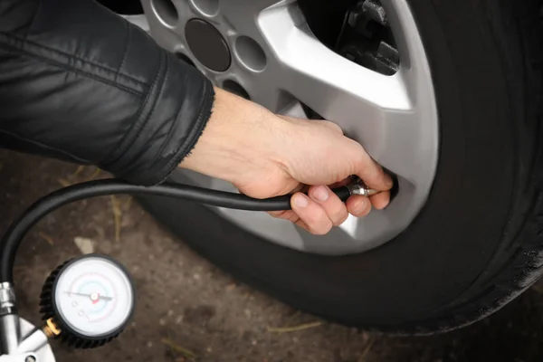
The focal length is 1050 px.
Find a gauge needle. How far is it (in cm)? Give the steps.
Position in the image: (90, 296)
Opposite edges: (64, 292), (112, 299)
Size in the image = sqrt((112 - 64)**2 + (299 - 292)**2) = 49 px
True size ~ 4.2 cm
Distance from the camera = focal length * true size / size in the image = 1050 * 4.2 / 49 = 90.0 cm
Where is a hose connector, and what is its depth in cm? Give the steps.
Position in the image: (361, 189)
Opposite edges: (347, 186), (378, 193)
Size in the image = sqrt((378 - 347)**2 + (193 - 186)**2) = 32 px
True size ~ 2.8 cm
Distance from the camera = focal length * true size / size in the image = 1050 * 2.8 / 32 = 91.9 cm
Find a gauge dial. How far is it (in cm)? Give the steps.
Position in the image: (90, 297)
Opposite edges: (44, 289), (133, 304)
Size in the image = sqrt((133 - 44)**2 + (304 - 289)**2) = 90 px
True size ~ 7.8 cm
Distance from the camera = focal length * true size / size in the image = 1050 * 7.8 / 90 = 91.0 cm
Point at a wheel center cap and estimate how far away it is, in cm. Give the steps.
Position in the image: (207, 44)
Opposite edges: (189, 20), (225, 70)
Size in the image = sqrt((225 - 189)**2 + (70 - 20)**2) = 62 px
True size ~ 5.4 cm
Distance from the camera = focal length * true size / size in the image = 1050 * 5.4 / 62 = 91.5 cm
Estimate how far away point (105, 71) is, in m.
0.77
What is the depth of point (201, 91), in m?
0.80
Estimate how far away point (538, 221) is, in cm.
79.2
